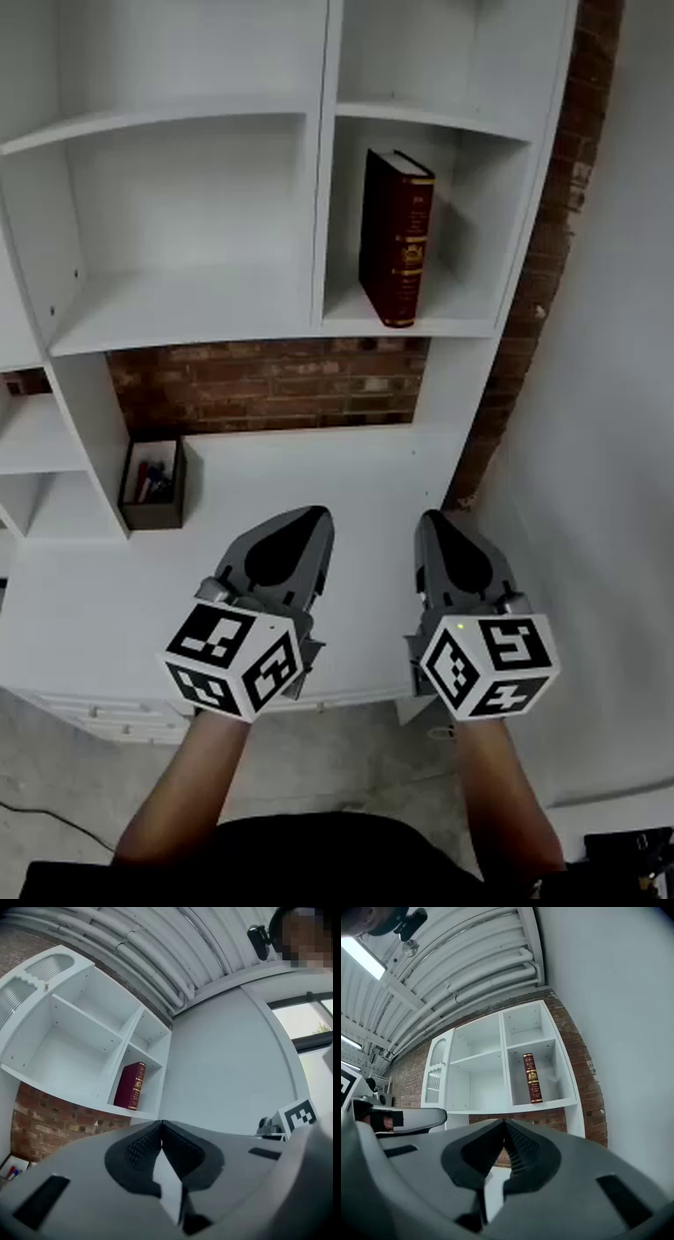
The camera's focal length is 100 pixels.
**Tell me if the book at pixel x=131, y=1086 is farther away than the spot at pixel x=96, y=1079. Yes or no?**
No

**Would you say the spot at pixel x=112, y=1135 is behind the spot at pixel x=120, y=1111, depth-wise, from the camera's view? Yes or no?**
No

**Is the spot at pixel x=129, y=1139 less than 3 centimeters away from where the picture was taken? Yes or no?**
No

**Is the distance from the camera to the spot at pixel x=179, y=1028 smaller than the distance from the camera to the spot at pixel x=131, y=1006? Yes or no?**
No

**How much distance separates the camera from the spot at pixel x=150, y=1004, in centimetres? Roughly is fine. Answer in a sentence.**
It's 110 centimeters away.

